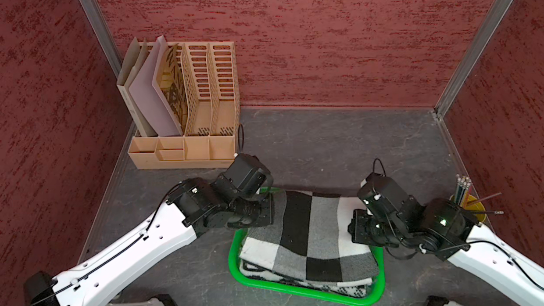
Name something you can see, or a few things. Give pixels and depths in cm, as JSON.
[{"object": "brown patterned book", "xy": [171, 78], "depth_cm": 102.6}, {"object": "lilac folder", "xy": [155, 112], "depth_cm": 97.0}]
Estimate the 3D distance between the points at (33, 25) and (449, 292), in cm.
120.9
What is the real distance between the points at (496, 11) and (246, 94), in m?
0.841
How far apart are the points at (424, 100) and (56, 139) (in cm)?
122.7
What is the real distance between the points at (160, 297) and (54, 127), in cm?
50.1
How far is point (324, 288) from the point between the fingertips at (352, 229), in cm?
16.0
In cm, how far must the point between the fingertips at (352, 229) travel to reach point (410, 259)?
16.4
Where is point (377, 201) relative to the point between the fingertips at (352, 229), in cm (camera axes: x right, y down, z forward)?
-0.3, -10.2, -19.0
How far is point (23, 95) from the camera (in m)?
0.705
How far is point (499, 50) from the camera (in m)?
0.956
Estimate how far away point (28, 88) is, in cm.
72.1
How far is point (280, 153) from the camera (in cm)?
109.7
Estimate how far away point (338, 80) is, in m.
1.171
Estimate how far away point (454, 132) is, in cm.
119.8
